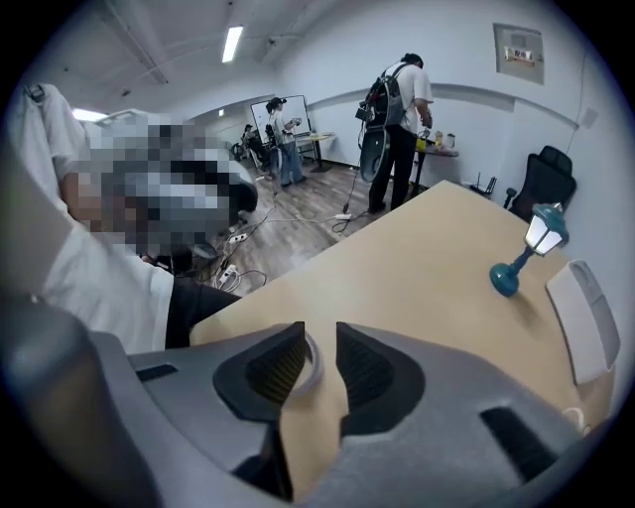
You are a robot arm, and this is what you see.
| the point at (415, 328) camera range | 0.2m |
| estimated depth of the point at (357, 211) | 1.7m |
| the point at (432, 300) depth (from camera) | 0.2m |
